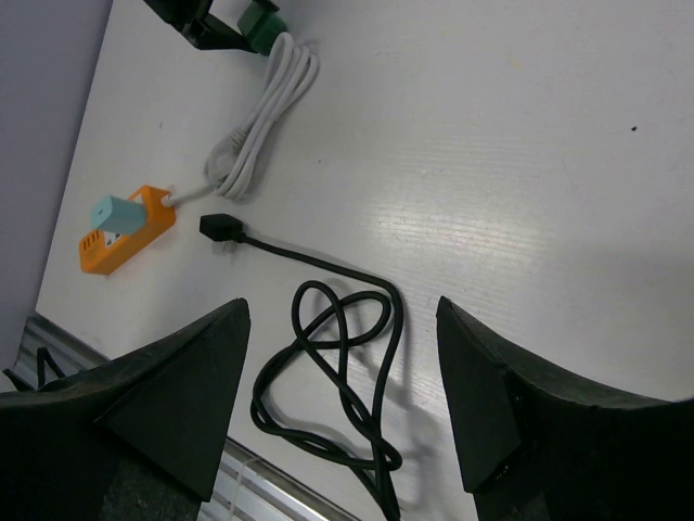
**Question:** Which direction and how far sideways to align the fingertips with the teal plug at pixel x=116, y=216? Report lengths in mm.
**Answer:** 258 mm left, approximately.

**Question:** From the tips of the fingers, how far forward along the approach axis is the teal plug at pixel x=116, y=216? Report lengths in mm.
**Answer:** Roughly 248 mm.

